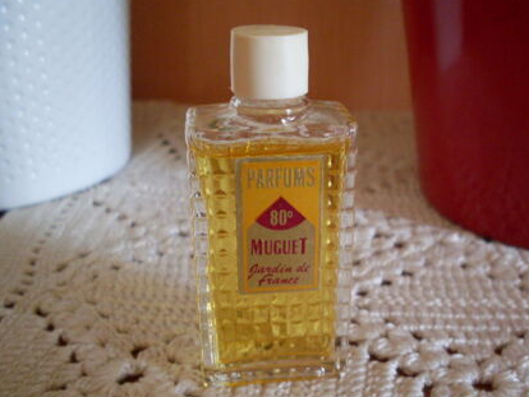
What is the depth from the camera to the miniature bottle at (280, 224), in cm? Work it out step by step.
Opposite edges: (269, 24), (269, 380)
True size parallel to the image plane ≈ 7.3 cm
Size in pixels = 380 - 24 = 356 px
Focal length ≈ 670 px
Depth = focal length × true size / size in pixels = 670 × 7.3 / 356 = 13.7 cm
